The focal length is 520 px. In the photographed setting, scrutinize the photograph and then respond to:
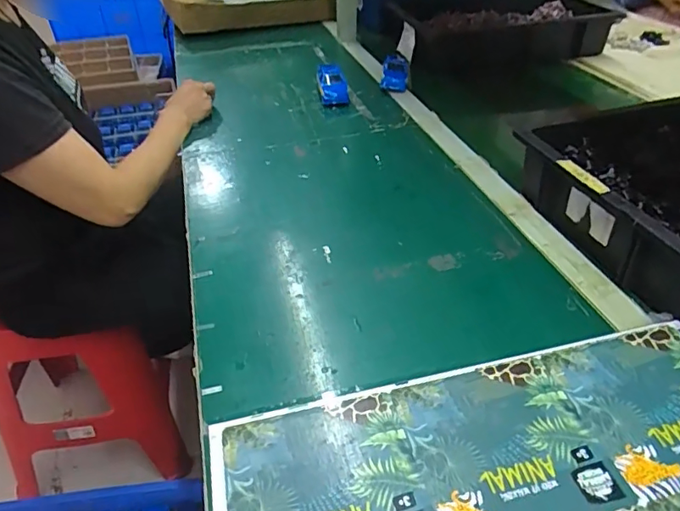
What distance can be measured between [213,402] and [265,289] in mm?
148

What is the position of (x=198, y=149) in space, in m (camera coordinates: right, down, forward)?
(-0.227, -0.170, 0.830)

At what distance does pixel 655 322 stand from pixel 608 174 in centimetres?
20.6

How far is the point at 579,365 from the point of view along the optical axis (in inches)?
18.33

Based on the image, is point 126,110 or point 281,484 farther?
point 126,110

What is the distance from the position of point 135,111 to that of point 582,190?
1.32 m

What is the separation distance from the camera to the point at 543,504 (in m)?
0.37

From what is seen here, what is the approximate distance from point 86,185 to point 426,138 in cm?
49.6

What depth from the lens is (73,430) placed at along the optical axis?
3.498 ft

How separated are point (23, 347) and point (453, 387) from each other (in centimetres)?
80.3

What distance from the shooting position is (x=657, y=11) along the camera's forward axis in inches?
55.85

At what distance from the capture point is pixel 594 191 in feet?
1.79

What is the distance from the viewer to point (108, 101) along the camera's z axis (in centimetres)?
173.6

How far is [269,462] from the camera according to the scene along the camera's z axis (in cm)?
40.5

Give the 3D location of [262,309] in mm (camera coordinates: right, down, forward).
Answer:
(-81, 57, 541)

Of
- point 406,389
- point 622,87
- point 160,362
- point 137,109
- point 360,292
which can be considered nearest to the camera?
point 406,389

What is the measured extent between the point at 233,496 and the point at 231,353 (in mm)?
140

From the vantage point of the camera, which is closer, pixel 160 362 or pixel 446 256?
pixel 446 256

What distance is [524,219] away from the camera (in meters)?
0.65

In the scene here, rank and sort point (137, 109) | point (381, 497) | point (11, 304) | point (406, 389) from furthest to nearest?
point (137, 109), point (11, 304), point (406, 389), point (381, 497)

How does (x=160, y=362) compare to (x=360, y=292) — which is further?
(x=160, y=362)

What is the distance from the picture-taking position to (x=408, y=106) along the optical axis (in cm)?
101.0

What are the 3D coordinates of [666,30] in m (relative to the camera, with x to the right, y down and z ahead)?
(0.764, -0.524, 1.204)
